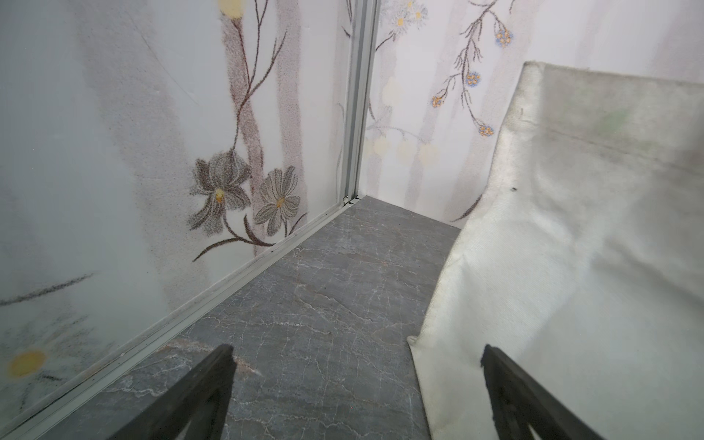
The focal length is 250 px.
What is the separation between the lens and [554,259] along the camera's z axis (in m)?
0.131

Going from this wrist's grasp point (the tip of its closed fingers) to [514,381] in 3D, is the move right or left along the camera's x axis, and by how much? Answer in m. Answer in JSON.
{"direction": "right", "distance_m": 0.047}

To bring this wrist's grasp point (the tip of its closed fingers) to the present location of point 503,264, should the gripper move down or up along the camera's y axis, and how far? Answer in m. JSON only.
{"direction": "up", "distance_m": 0.023}

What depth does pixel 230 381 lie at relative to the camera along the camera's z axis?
0.093 metres

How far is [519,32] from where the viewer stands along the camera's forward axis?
0.361m

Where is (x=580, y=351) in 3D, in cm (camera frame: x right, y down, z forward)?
(10.7, 6.0, 11.9)

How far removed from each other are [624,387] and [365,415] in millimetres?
155

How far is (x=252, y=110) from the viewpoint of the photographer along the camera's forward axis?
11.95 inches

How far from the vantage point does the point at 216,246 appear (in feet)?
1.021

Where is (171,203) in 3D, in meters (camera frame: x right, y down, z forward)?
(-0.191, -0.014, 0.251)

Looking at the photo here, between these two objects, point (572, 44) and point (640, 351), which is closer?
point (640, 351)

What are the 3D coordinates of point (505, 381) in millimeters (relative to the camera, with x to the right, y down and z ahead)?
(47, 49, 78)

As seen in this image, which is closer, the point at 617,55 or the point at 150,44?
the point at 150,44

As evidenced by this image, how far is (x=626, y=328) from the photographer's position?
0.104 m

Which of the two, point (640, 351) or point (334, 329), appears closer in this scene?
point (640, 351)

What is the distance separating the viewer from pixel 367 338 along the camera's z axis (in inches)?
9.69

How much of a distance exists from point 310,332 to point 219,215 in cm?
17.7

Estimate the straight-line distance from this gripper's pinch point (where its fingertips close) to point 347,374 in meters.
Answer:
0.139

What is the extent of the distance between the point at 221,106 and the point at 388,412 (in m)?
0.318

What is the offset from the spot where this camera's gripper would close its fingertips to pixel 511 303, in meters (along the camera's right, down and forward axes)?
(0.094, -0.001, 0.056)

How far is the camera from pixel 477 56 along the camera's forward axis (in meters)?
0.394

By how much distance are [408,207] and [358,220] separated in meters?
0.150

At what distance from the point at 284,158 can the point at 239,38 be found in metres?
0.148

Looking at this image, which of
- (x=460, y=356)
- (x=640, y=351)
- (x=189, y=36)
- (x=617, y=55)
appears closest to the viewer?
(x=640, y=351)

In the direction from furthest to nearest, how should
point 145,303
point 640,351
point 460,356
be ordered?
point 145,303
point 460,356
point 640,351

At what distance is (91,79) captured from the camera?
0.179 metres

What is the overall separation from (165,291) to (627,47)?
62.8 centimetres
